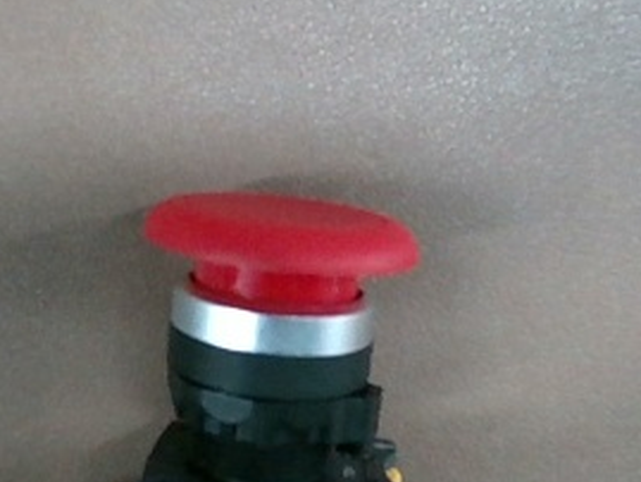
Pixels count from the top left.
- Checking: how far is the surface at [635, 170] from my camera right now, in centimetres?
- 15.1 cm
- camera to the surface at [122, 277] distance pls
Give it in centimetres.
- 15.0 cm
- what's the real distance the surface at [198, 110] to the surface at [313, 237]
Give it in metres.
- 0.035 m
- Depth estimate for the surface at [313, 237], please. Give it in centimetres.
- 12.5 cm
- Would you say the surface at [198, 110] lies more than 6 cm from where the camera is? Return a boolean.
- true
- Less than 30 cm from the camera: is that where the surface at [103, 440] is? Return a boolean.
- true
